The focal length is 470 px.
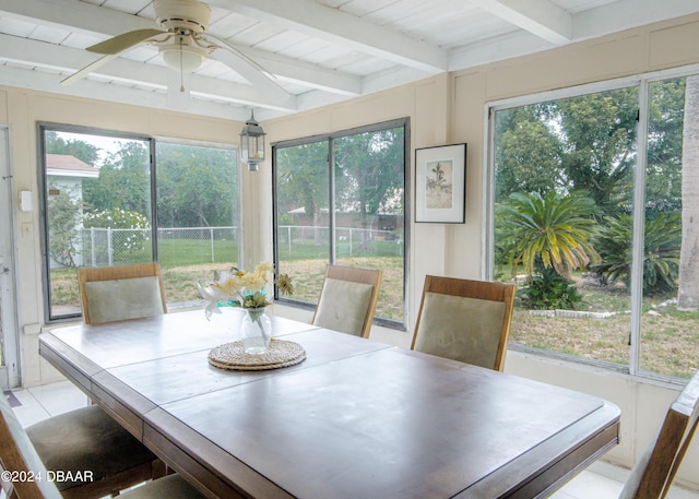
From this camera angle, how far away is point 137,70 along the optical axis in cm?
345

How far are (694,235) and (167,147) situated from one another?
4120 mm

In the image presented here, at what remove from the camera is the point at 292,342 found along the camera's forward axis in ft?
7.29

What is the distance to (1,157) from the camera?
3615 mm

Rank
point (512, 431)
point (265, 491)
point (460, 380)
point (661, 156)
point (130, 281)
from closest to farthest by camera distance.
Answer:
point (265, 491), point (512, 431), point (460, 380), point (661, 156), point (130, 281)

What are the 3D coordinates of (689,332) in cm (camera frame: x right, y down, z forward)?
(172, 42, 239)

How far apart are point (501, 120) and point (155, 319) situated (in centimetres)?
250

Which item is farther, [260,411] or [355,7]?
[355,7]

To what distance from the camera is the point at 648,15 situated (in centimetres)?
235

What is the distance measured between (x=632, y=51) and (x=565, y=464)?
2.25m

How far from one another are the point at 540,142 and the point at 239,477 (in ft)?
8.61

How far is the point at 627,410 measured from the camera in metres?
2.56

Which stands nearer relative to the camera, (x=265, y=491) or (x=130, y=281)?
(x=265, y=491)

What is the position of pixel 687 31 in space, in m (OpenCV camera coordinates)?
(1.65, -1.06, 2.31)

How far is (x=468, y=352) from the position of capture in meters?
2.15

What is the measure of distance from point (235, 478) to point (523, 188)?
2.55 metres

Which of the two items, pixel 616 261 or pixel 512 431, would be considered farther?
pixel 616 261

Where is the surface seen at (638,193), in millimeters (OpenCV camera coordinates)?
(1532, -295, 2518)

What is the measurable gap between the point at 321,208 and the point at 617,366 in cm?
275

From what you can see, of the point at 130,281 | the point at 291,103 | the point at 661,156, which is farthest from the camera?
the point at 291,103

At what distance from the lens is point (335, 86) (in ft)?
12.1

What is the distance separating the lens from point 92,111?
13.1 feet

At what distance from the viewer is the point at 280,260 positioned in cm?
493
